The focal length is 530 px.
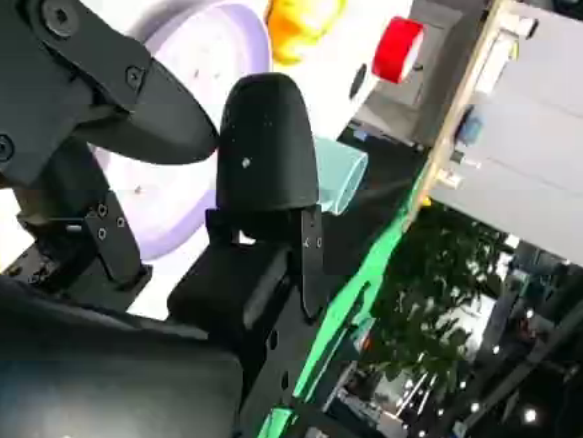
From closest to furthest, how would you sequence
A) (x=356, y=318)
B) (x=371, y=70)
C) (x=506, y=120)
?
(x=371, y=70), (x=356, y=318), (x=506, y=120)

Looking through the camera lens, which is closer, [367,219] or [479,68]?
[367,219]

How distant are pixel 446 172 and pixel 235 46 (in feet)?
6.753

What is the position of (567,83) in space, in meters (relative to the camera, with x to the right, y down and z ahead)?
(1.066, -0.524, 2.115)

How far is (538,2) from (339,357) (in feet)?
5.788

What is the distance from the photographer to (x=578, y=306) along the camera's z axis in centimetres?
462.5

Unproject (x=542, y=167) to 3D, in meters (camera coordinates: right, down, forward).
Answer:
(1.088, -0.222, 2.360)

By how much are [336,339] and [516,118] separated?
1.503 meters

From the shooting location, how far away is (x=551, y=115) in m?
2.209

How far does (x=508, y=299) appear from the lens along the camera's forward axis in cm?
492.1

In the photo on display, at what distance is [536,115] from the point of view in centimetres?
222.9

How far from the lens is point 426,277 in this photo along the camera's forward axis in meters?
4.136

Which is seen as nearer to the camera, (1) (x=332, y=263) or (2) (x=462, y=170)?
(1) (x=332, y=263)

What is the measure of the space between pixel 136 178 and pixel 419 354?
13.597 feet

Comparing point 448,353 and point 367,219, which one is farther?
point 448,353

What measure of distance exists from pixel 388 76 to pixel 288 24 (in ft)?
1.434

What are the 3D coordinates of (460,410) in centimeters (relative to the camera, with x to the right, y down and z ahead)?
(165.0, 187.8, 515.5)

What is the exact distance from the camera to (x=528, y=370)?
4907mm

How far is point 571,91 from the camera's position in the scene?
212.6 cm

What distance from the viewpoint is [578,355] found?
15.697ft

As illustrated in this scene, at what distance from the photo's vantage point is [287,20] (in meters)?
0.437

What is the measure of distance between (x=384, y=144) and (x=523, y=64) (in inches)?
47.21

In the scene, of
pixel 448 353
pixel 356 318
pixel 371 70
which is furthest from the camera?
pixel 448 353
